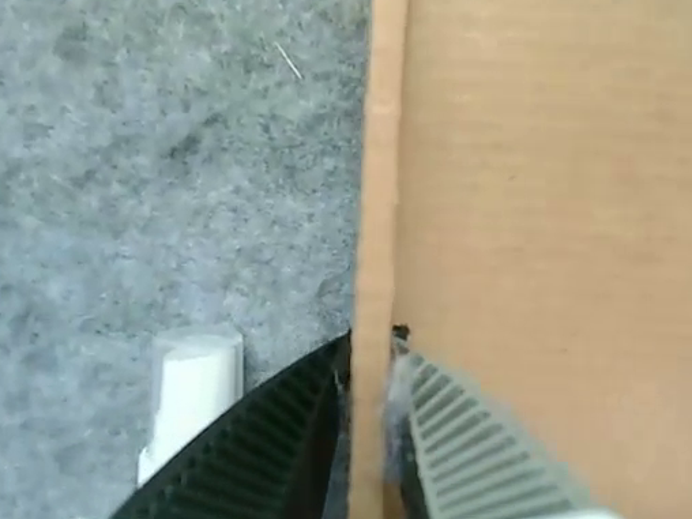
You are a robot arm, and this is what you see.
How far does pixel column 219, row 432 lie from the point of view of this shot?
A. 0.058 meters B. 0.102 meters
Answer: B
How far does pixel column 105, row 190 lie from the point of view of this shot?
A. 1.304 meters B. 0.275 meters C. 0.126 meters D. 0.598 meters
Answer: C
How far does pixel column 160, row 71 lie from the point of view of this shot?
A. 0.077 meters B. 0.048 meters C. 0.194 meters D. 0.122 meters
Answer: D
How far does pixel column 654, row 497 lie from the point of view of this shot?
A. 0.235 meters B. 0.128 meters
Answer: B
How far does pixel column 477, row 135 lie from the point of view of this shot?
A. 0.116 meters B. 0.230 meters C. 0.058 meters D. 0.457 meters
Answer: A
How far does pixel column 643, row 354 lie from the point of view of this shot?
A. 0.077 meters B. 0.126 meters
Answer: B
